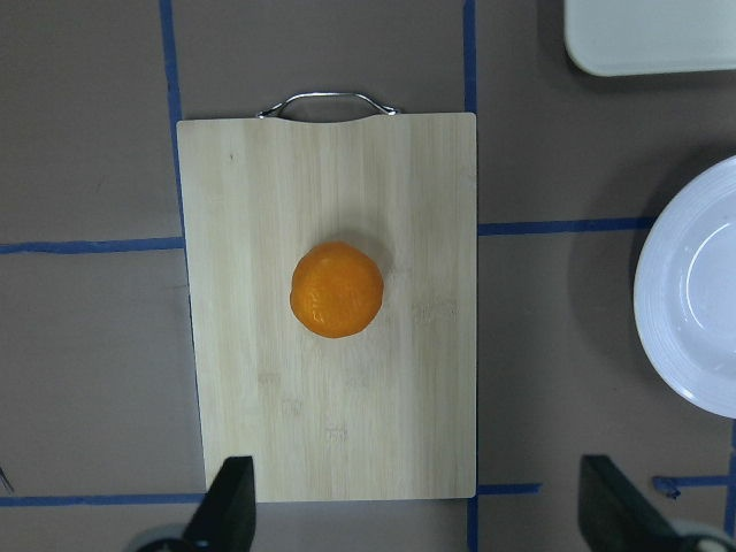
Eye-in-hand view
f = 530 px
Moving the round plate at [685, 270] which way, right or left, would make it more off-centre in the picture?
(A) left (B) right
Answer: B
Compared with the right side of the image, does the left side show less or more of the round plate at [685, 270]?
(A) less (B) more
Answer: A
